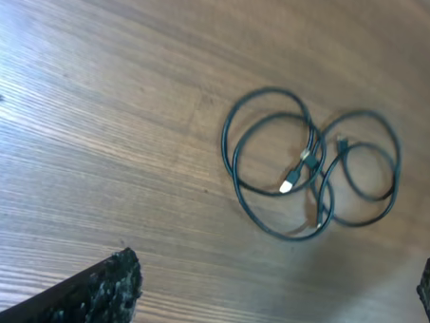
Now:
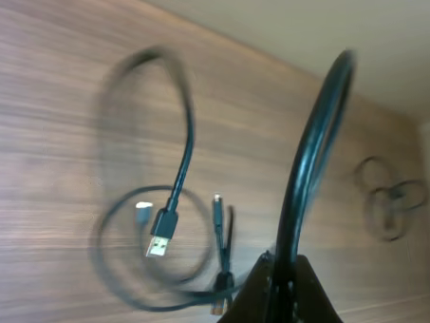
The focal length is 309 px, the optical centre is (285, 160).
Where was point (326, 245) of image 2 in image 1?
out of view
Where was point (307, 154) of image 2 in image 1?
moved
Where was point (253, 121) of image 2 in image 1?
[416, 106]
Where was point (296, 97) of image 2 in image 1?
out of view
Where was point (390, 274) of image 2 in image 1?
out of view
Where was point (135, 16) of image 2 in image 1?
out of view
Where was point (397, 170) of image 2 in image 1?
out of view
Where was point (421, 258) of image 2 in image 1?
out of view
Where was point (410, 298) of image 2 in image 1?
out of view
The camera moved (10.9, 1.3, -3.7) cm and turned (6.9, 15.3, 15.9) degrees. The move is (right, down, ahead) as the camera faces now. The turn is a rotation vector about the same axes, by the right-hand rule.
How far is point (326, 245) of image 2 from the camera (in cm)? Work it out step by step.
Match in image 1: out of view, so can't triangulate
Depth by eye ≈ 61.2 cm
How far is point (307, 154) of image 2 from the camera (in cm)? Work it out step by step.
Match in image 1: it moved, so can't triangulate
Depth by eye ≈ 8.7 cm
